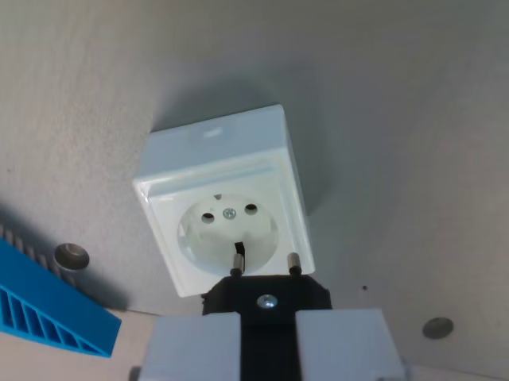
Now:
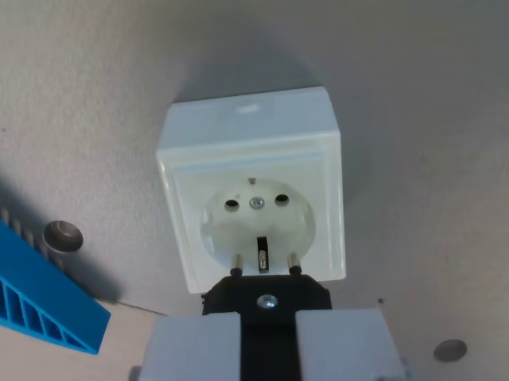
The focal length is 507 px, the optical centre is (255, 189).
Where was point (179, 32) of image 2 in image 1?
[147, 73]
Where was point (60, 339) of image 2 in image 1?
[76, 346]
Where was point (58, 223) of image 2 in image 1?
[67, 245]
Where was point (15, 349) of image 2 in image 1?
[43, 360]
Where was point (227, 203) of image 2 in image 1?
[204, 216]
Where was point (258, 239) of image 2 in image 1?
[236, 244]
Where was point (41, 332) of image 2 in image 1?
[59, 341]
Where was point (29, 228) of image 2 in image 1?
[42, 253]
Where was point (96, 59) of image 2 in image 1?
[79, 102]
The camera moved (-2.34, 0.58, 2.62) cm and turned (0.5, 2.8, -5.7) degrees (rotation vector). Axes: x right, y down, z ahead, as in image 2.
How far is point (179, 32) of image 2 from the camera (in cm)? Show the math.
In image 1: (147, 73)
Lens distortion: small
Without the rotation = (147, 73) rotated by (-0.5, -2.8, 5.7) degrees = (133, 65)
Parallax in x = 133 - 179 = -46 px
Pixels from centre = 133 - 255 = -122 px
Depth = (focal length * move right - pixels from centre * move ahead) / parallax = (507 * (-2.34) - (-122) * 2.62) / (-46) = (-1186.38 - (-319.64)) / (-46) = -866.74 / (-46) = 18.8 cm
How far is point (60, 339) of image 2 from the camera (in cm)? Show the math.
In image 1: (76, 346)
Lens distortion: small
Without the rotation = (76, 346) rotated by (-0.5, -2.8, 5.7) degrees = (32, 334)
Parallax in x = 32 - 60 = -28 px
Pixels from centre = 32 - 255 = -223 px
Depth = (focal length * move right - pixels from centre * move ahead) / parallax = (507 * (-2.34) - (-223) * 2.62) / (-28) = (-1186.38 - (-584.26)) / (-28) = -602.12 / (-28) = 21.5 cm
